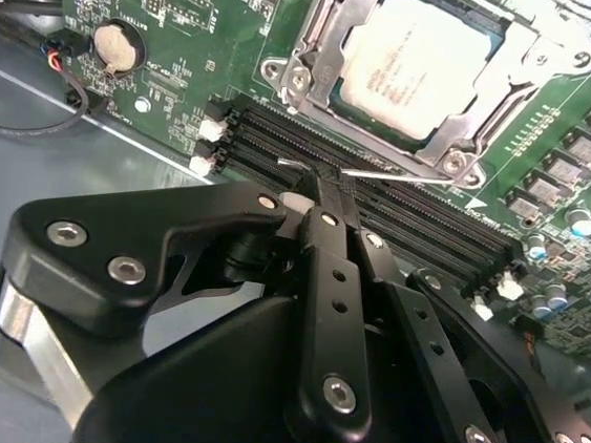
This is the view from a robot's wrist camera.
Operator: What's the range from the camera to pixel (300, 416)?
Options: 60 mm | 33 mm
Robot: 60 mm
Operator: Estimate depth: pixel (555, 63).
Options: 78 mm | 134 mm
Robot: 134 mm
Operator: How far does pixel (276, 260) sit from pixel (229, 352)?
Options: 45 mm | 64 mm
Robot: 45 mm
